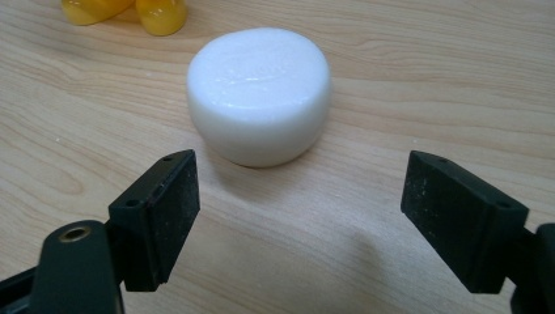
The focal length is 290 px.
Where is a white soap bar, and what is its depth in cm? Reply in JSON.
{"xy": [259, 81], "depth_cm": 11.9}
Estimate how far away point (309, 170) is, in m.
0.137
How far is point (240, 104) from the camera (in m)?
0.113
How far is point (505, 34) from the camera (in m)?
0.192
